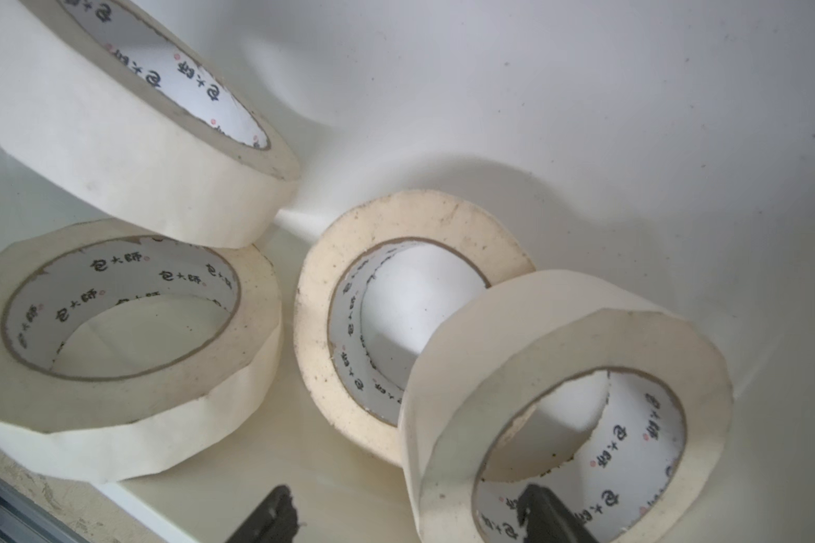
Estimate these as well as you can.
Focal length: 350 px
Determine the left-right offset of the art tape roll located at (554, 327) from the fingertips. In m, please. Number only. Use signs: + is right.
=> 0.039
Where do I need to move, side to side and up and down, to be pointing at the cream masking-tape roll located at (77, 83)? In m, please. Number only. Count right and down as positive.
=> -0.094, -0.097
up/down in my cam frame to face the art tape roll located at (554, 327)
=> up
